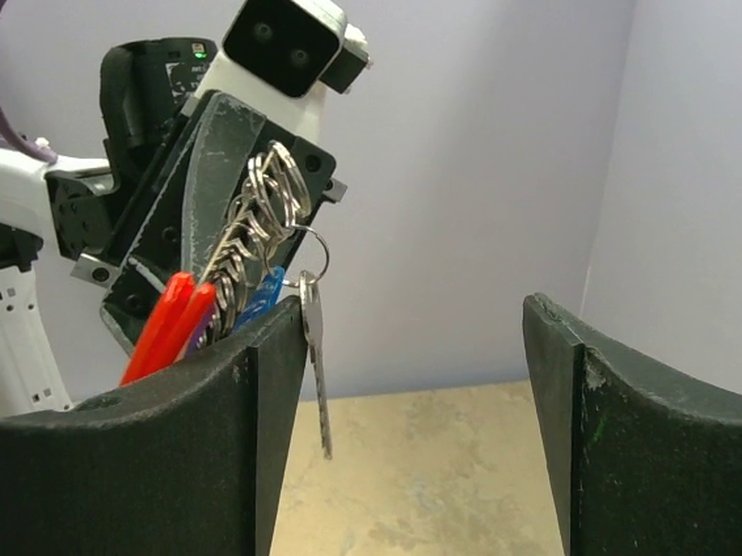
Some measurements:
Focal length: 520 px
fingertip-to-silver key @ <307, 300> distance (cm): 3.1
